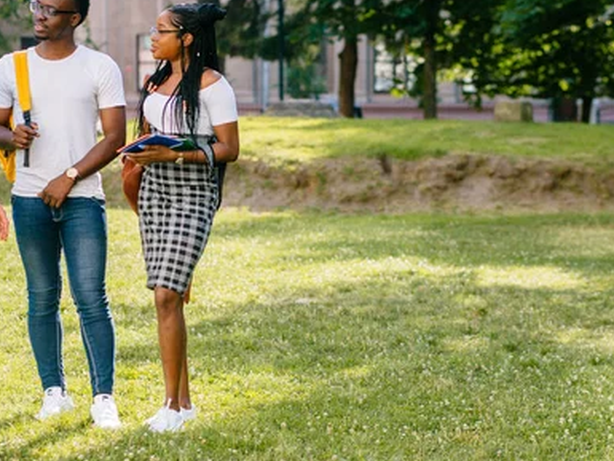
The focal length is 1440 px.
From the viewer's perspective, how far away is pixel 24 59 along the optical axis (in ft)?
23.1

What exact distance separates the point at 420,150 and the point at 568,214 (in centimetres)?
274

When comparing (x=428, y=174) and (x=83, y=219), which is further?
(x=428, y=174)

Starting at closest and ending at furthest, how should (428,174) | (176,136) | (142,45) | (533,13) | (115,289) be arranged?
(176,136)
(115,289)
(428,174)
(533,13)
(142,45)

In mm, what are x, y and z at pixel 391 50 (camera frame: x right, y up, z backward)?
(2129, 4542, -36411)

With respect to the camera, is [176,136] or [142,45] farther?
[142,45]

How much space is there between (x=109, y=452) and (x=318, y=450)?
0.99 meters

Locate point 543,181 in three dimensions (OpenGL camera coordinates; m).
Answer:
(3.54, 0.74, -21.72)

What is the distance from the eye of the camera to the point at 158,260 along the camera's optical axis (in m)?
7.05

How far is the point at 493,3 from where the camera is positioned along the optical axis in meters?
34.6

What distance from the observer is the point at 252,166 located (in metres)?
22.2

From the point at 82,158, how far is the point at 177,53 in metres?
0.70

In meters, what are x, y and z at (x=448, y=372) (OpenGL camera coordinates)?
(0.89, -0.89, -9.02)

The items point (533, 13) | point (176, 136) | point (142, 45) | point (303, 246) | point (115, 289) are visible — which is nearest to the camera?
point (176, 136)

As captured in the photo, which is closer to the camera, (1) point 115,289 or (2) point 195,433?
(2) point 195,433

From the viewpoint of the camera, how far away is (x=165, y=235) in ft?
23.1

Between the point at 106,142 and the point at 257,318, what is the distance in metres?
4.22

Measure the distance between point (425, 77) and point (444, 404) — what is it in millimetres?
26579

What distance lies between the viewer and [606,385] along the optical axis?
866 centimetres

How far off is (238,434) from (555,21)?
90.9ft

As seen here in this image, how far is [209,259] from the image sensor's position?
14.9 meters

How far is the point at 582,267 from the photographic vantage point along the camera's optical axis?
14.6 m

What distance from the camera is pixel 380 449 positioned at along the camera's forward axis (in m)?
6.96
